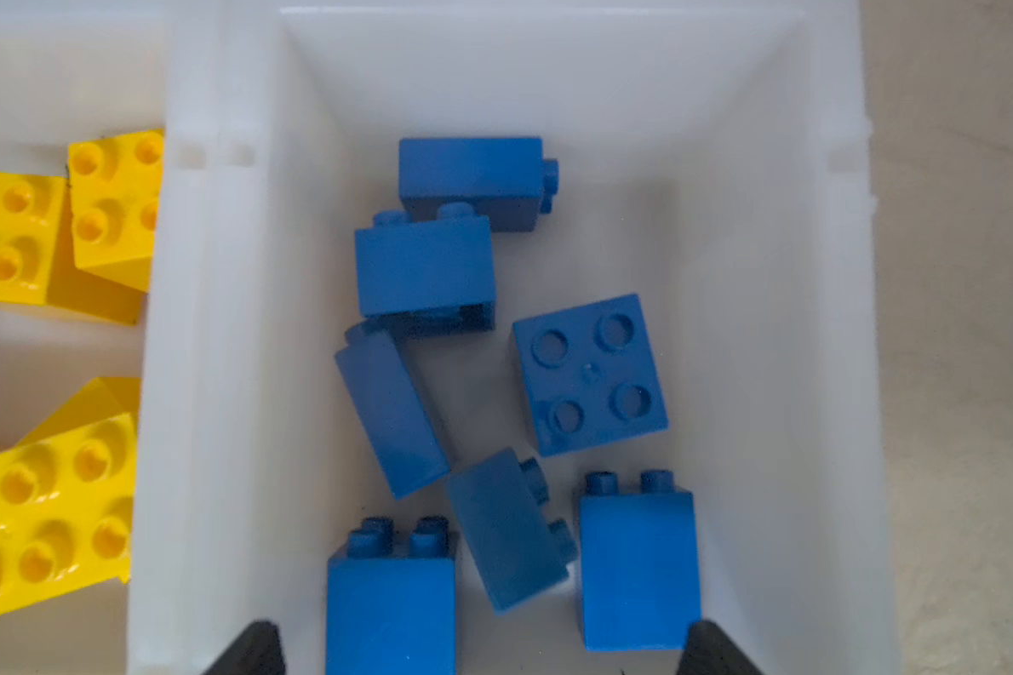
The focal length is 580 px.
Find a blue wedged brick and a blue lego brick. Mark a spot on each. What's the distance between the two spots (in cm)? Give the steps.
Blue wedged brick: pixel (409, 440), depth ≈ 14.5 cm
Blue lego brick: pixel (392, 586), depth ≈ 14.2 cm
Offset in the image plane ≈ 3.3 cm
Depth offset = 14.5 − 14.2 = 0.3 cm
Total distance = √(offset in the image plane² + depth offset²) = √(3.3² + 0.3²) = 3.3 cm
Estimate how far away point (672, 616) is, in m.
0.148
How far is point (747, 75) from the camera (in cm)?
12.7
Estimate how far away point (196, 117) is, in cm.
11.0
